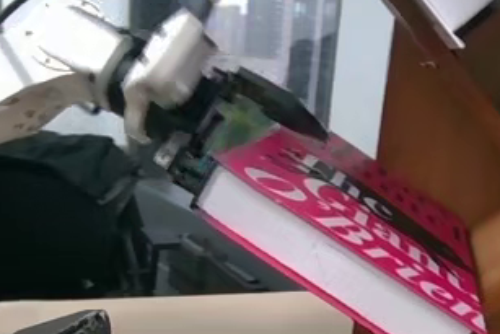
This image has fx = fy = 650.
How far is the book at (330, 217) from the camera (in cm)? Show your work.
Real size ≈ 16.3 cm
Edge pixels: (228, 150), (485, 320)
Size in pixels = √((485 - 228)² + (320 - 150)²) = 308 px
Depth = focal length × real size / size in pixels = 650 × 16.3 / 308 = 34.4 cm
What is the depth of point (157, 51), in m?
0.39
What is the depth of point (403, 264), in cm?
34.7
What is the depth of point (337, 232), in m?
0.33
